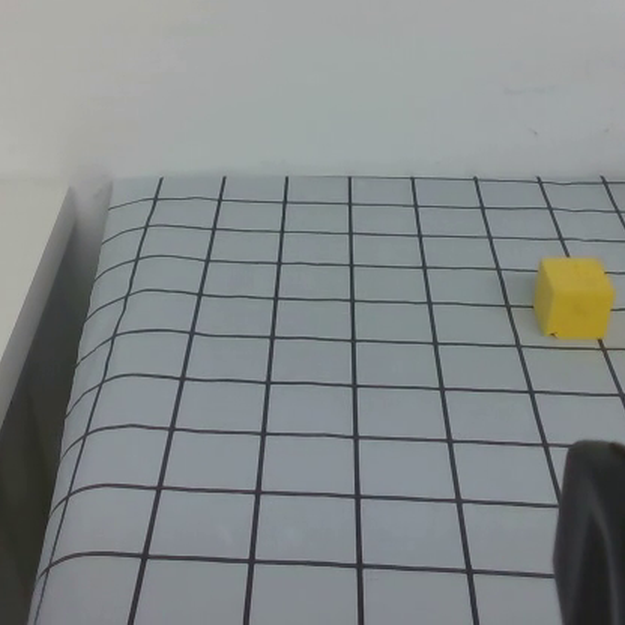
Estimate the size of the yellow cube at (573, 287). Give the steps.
Real span ≈ 4.5 cm
Endpoints: (573, 259), (573, 338)
Span in pixels = 338 - 259 = 79 px
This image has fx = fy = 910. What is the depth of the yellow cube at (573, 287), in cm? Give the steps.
Depth = focal length · real span / span in pixels = 910 · 4.5 / 79 = 51.8 cm
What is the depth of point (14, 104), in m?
0.642
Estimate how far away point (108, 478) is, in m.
0.435
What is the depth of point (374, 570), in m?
0.391
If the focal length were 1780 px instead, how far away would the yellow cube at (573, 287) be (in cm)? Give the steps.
Depth = focal length · real span / span in pixels = 1780 · 4.5 / 79 = 101.4 cm
